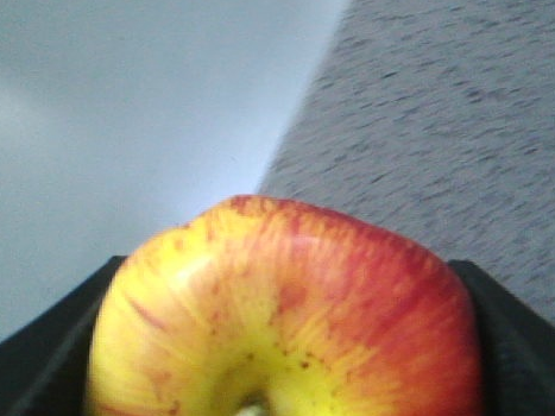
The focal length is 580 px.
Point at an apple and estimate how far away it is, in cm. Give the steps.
Position in the image: (278, 328)
Edge pixels: (95, 327), (474, 327)
Size in pixels = 474 − 95 = 379 px
Actual size ≈ 5.7 cm
Depth = focal length × actual size / size in pixels = 580 × 5.7 / 379 = 8.7 cm
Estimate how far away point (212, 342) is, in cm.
8.3
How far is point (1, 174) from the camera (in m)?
1.214
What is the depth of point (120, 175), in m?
1.079
